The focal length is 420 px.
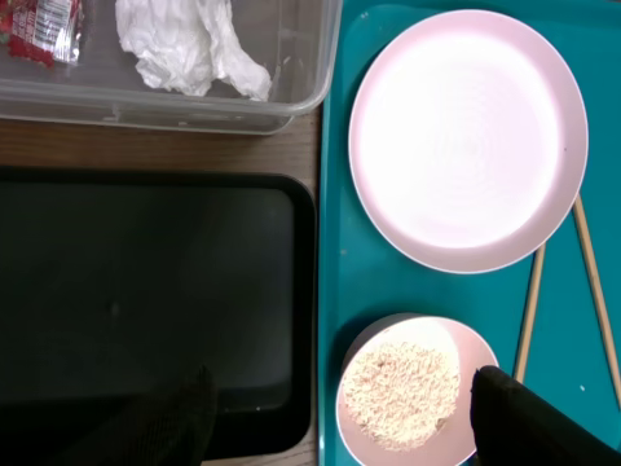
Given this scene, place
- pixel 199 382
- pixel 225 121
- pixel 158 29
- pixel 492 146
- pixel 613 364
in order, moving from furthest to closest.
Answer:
pixel 613 364, pixel 492 146, pixel 225 121, pixel 158 29, pixel 199 382

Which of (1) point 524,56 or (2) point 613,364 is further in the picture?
(2) point 613,364

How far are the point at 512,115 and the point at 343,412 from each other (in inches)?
10.08

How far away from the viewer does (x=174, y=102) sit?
196 mm

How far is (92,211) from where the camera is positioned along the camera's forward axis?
291 millimetres

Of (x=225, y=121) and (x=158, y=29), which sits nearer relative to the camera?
(x=158, y=29)

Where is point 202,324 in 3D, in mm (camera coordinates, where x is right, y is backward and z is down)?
(-76, -307, 65)

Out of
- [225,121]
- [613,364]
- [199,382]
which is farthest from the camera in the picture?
[613,364]

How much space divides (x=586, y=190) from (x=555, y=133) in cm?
5.8

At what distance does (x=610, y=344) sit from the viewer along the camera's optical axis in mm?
343

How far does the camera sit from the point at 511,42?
296 mm

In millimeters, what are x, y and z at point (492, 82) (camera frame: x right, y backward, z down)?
(138, -307, -114)

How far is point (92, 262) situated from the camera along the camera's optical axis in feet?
0.965

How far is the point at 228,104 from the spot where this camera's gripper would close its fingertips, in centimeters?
14.7

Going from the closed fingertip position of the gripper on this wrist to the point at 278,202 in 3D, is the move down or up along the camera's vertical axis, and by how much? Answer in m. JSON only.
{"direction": "up", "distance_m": 0.056}

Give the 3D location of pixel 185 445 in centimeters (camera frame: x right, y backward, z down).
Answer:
(-2.4, -8.3, 4.1)

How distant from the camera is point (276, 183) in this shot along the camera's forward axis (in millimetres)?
291

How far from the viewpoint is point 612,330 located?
1.133 feet

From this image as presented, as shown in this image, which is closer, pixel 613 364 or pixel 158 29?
pixel 158 29

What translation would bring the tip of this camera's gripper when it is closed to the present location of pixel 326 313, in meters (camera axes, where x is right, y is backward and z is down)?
(0.005, -0.215, 0.025)

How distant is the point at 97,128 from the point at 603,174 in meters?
0.386

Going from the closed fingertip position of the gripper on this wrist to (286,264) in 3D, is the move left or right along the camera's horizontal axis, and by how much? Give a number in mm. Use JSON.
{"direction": "left", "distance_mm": 24}

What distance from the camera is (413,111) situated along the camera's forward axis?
30.2 cm

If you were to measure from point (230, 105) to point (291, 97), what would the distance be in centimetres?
10.2

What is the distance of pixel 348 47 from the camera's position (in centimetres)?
29.6

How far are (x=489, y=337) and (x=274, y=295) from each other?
17.8 cm

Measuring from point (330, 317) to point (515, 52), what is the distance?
0.790 ft
